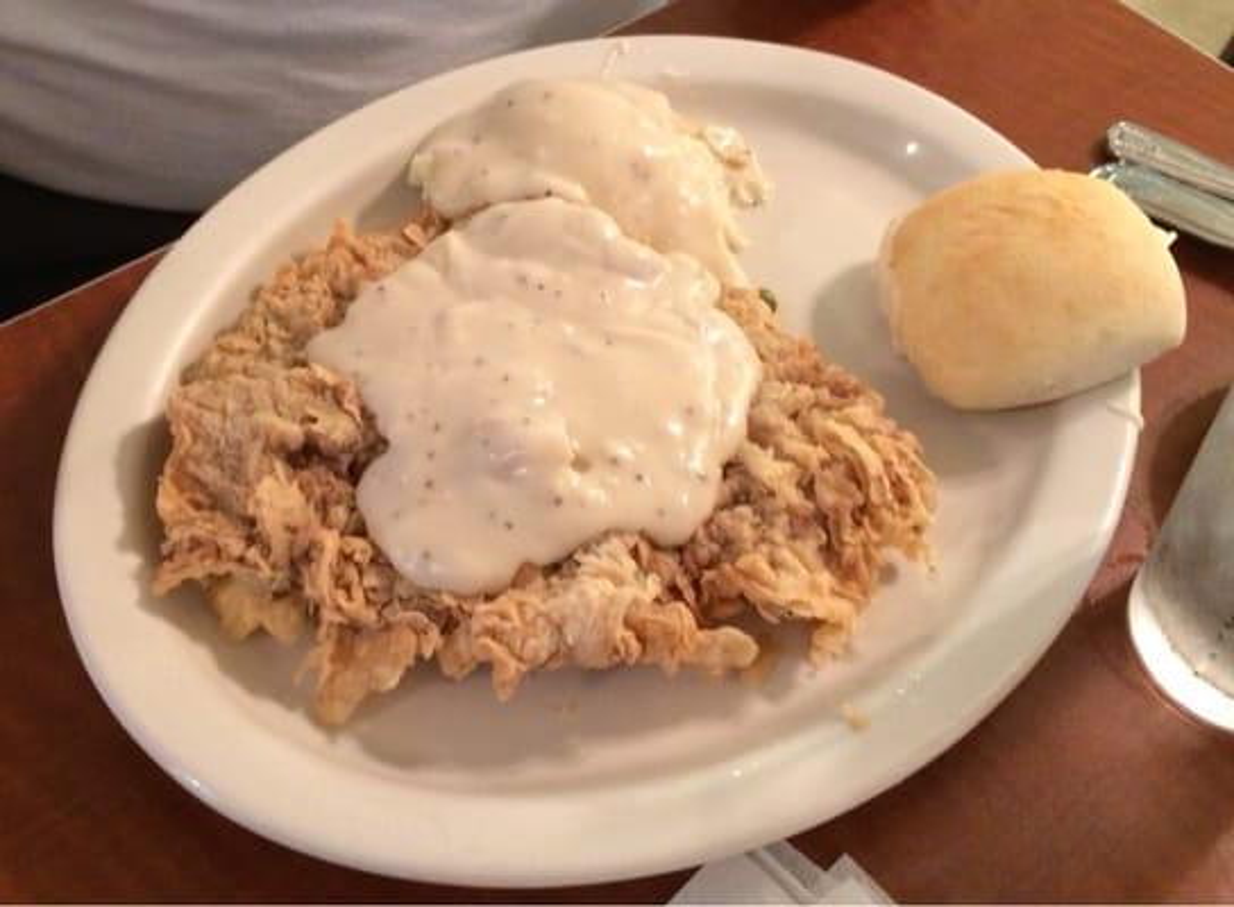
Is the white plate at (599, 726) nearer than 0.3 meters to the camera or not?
No
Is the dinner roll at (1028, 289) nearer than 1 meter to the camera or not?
Yes
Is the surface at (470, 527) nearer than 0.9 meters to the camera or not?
Yes
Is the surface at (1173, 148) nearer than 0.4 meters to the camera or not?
No
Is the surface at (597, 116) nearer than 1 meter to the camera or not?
Yes
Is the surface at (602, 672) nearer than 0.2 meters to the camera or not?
No
